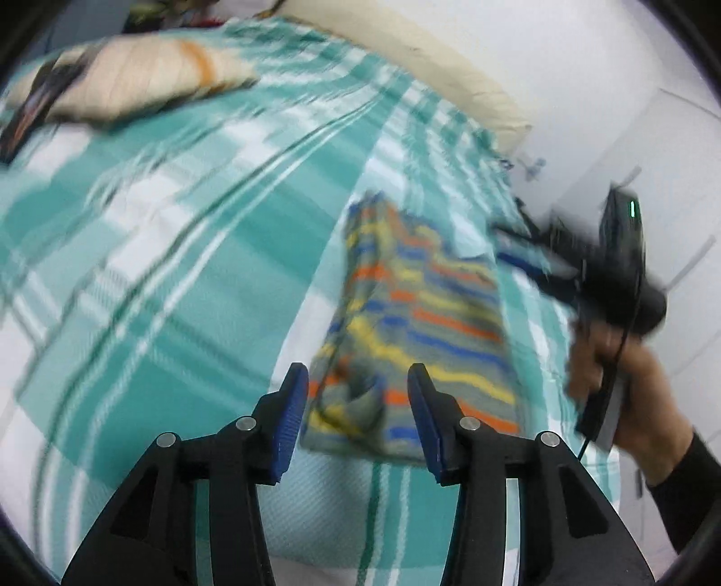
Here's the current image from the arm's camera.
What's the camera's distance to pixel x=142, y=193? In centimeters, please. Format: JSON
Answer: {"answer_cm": 15.7}
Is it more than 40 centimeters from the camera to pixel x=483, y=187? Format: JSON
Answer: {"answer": true}
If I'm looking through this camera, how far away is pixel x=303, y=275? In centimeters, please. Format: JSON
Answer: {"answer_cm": 20.4}
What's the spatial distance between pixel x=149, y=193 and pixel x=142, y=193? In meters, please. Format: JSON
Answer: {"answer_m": 0.007}
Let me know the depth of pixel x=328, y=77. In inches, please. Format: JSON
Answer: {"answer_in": 32.8}
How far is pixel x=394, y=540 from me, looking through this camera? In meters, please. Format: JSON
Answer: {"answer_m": 0.121}
